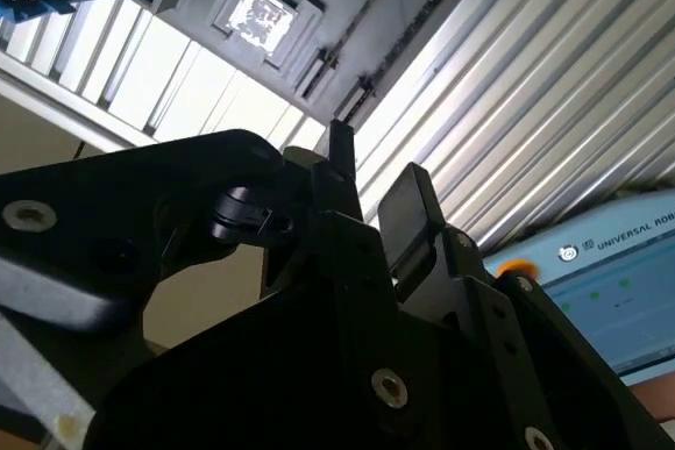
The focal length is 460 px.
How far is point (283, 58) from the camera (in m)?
0.33
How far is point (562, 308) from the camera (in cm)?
43.1
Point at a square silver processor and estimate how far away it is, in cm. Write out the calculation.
Location: (260, 19)
Opposite edges: (238, 3), (285, 35)
Span in pixels = sqrt((285 - 238)**2 + (35 - 3)**2) = 57 px
Real span ~ 3.8 cm
Distance = focal length * real span / span in pixels = 460 * 3.8 / 57 = 30.7 cm
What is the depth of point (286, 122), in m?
0.38
